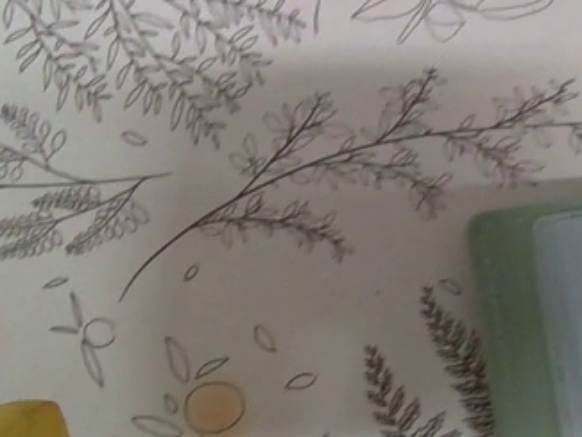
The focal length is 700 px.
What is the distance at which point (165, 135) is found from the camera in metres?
0.17

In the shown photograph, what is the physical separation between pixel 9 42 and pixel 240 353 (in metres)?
0.09

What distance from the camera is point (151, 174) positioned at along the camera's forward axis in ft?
0.55

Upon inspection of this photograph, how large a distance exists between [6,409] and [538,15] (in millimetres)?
135

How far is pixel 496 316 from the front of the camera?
0.15 meters

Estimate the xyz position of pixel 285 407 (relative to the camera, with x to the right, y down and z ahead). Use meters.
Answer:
(-0.001, 0.041, 0.157)

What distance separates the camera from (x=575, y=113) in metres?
0.15

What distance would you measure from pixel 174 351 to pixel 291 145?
5.3 cm

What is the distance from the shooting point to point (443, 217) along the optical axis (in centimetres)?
15.7

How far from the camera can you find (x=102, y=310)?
0.540ft

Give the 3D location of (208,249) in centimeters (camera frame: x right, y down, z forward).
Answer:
(-1.8, 0.7, 16.3)

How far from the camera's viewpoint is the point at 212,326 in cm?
16.1

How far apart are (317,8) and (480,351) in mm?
89

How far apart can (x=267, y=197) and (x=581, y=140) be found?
0.07 meters

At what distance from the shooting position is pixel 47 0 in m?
0.17

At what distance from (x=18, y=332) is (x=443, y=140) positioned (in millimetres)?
104

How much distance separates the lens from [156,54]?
0.17 meters

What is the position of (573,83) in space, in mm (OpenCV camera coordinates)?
(67, -32, 156)
